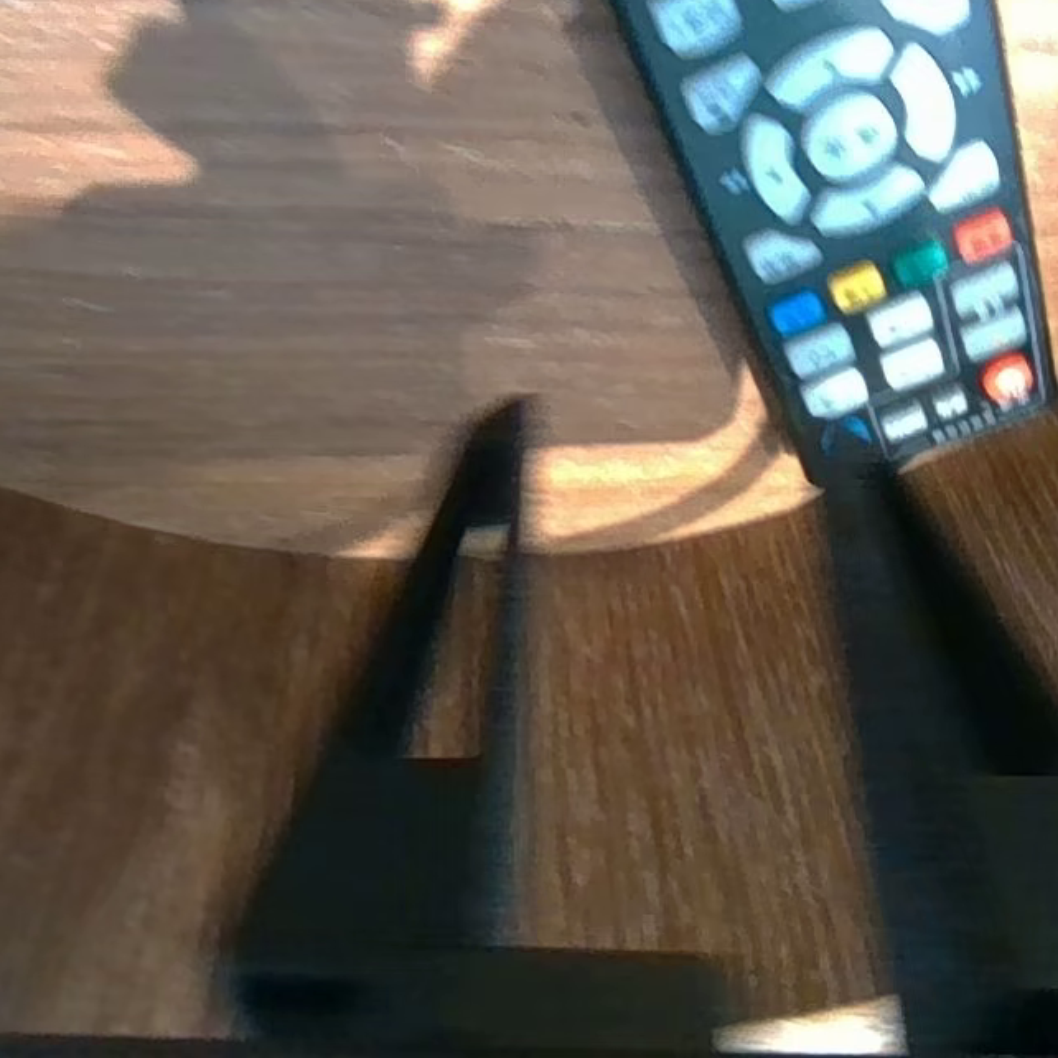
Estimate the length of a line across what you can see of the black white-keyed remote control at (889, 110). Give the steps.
True size: about 4.7 cm
Edges: (688, 181), (1004, 71)
Apparent size = sqrt((1004 - 688)^2 + (181 - 71)^2) = 335 px
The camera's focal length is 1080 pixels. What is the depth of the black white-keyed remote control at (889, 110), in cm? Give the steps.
Depth = focal length * true size / apparent size = 1080 * 4.7 / 335 = 15.2 cm
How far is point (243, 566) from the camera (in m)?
0.219
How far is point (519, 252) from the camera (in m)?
0.184
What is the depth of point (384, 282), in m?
0.185
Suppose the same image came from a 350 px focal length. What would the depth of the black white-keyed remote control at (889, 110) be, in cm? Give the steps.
Depth = focal length * true size / apparent size = 350 * 4.7 / 335 = 4.9 cm
